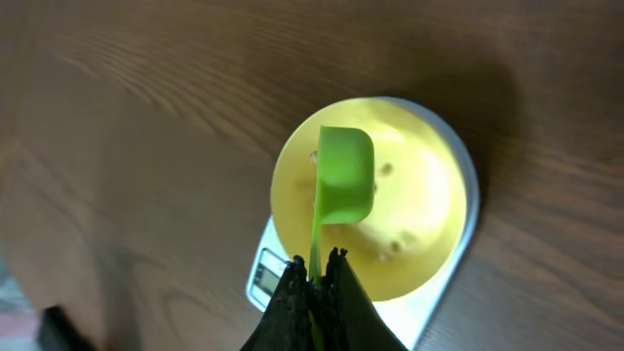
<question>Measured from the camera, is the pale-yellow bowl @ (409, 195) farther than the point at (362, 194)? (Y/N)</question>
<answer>Y</answer>
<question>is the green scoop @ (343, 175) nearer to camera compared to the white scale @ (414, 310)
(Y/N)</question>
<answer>Y</answer>
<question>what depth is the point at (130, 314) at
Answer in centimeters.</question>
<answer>42.6</answer>
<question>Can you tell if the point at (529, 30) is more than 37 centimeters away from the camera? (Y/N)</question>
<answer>N</answer>
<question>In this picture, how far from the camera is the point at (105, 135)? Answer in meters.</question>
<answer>0.479</answer>
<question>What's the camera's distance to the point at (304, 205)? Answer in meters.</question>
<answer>0.231</answer>
